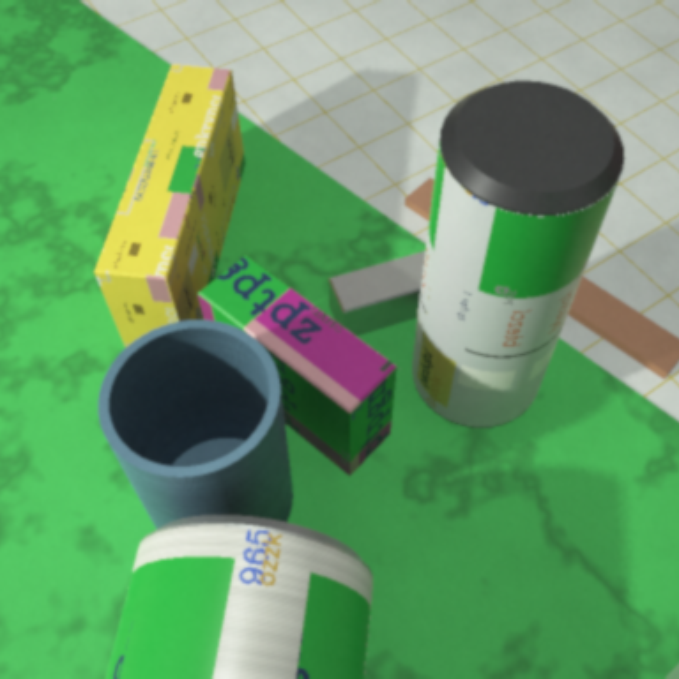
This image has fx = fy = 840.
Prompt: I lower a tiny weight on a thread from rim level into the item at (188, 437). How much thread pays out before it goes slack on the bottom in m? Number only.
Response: 0.076

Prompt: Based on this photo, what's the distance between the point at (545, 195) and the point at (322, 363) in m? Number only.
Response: 0.101

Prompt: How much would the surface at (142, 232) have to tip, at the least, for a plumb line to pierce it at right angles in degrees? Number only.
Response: 0

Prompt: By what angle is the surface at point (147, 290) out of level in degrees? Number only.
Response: 90

